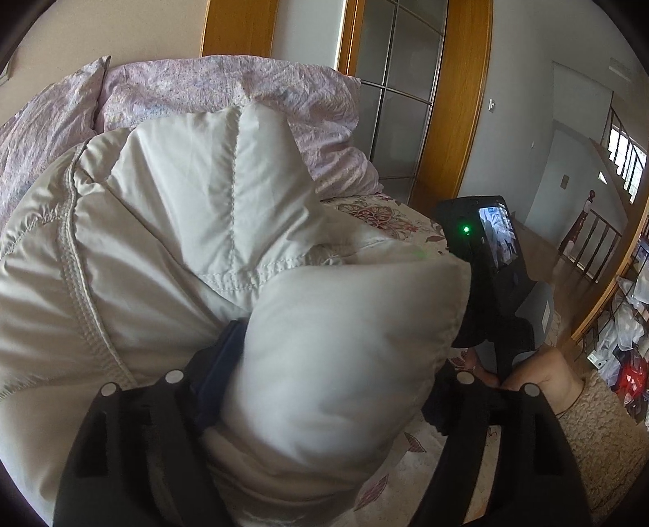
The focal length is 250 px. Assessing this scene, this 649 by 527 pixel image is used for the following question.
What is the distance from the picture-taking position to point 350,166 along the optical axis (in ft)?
1.621

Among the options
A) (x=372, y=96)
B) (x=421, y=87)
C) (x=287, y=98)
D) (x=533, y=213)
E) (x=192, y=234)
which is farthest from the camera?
(x=533, y=213)

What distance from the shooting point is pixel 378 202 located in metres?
0.535

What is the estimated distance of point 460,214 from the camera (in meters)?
0.146

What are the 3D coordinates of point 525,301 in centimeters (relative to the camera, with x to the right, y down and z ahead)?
(13.7, 2.6, 12.9)

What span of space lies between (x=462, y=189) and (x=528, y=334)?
1505 mm

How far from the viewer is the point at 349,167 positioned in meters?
0.490

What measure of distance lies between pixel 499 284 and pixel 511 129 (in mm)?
2218

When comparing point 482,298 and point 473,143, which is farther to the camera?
point 473,143

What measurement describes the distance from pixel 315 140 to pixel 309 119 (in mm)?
59

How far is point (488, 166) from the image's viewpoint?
4.675 ft

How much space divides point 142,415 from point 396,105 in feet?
4.648

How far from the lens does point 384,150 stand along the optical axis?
3.970ft

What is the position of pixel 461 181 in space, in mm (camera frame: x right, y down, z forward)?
(812, -488, 1267)

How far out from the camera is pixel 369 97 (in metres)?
0.964

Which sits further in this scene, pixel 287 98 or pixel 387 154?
pixel 387 154

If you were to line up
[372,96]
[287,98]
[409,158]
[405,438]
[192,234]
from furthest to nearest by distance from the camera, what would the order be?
[409,158] > [372,96] > [287,98] > [405,438] > [192,234]

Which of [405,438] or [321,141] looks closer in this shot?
[405,438]

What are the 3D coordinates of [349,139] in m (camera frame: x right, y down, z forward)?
(0.056, -0.277, 0.509)

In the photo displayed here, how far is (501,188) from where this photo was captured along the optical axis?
6.049ft

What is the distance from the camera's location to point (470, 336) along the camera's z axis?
14.8cm

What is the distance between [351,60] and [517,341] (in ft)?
2.418

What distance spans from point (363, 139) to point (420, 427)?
1.189m
